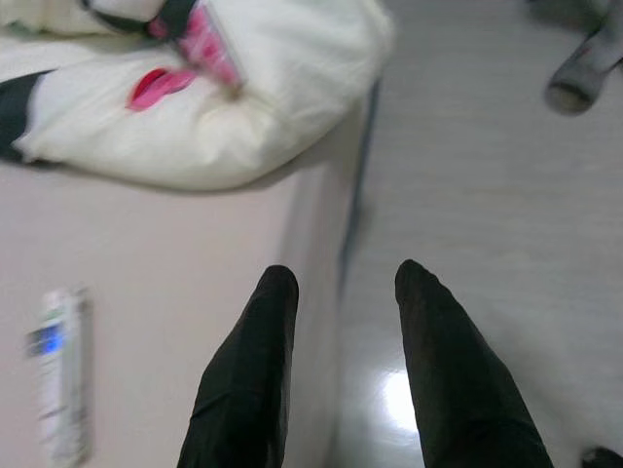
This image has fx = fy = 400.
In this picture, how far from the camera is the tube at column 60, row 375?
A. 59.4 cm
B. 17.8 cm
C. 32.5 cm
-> C
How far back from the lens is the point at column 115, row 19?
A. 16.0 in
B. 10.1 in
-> A
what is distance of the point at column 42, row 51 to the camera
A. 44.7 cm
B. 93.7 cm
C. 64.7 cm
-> A
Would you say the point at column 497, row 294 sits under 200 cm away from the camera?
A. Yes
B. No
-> A
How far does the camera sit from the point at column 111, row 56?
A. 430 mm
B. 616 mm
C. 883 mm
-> A
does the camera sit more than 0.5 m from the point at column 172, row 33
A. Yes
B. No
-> B
